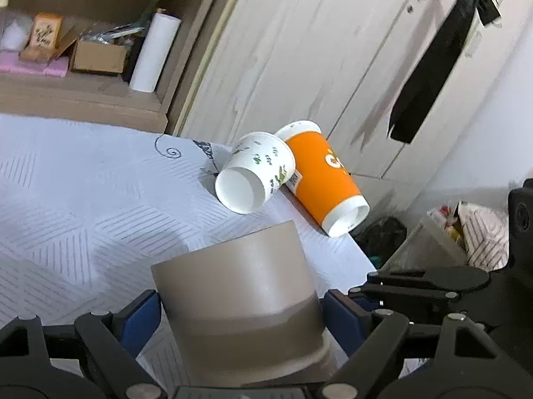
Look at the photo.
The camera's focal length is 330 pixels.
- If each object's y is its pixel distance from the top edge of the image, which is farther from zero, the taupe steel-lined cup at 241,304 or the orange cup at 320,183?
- the taupe steel-lined cup
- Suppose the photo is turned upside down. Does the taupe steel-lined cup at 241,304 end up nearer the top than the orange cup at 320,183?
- yes
